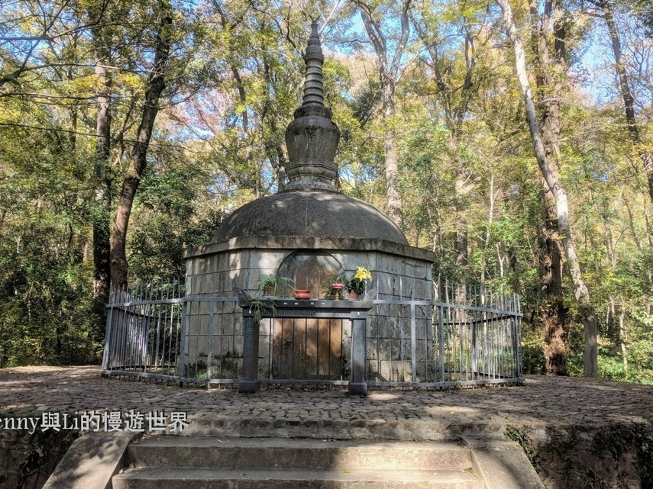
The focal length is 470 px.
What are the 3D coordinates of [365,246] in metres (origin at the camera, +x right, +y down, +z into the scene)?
(0.69, 0.02, 8.42)

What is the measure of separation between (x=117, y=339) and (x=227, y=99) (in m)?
14.8

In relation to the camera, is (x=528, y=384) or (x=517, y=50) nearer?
(x=528, y=384)

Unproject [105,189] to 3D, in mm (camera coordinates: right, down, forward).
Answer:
(-7156, -1789, 15165)

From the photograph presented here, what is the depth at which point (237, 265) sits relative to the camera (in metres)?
8.66

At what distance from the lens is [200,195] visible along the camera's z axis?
20.3 metres

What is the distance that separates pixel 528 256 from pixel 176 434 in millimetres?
18599

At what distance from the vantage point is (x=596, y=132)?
15.9 meters

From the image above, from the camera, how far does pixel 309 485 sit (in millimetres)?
3915

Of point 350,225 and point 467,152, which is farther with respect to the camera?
point 467,152

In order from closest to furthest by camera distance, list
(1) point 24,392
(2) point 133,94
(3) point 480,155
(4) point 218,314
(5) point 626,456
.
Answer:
(5) point 626,456 → (1) point 24,392 → (4) point 218,314 → (2) point 133,94 → (3) point 480,155

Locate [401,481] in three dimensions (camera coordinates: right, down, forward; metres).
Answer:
(0.61, 1.94, 3.98)

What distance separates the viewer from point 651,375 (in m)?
17.0

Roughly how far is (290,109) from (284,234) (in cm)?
1067

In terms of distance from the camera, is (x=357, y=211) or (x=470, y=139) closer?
(x=357, y=211)

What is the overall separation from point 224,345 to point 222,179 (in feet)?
48.6

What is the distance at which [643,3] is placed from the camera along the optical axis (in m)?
13.3

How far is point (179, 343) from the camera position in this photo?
8494 millimetres

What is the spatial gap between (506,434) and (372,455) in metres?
1.39

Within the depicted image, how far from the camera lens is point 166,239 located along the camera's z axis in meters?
15.9

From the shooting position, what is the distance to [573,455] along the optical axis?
4673 mm

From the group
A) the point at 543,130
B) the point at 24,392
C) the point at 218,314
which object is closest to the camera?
the point at 24,392

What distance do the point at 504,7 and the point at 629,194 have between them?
532 inches
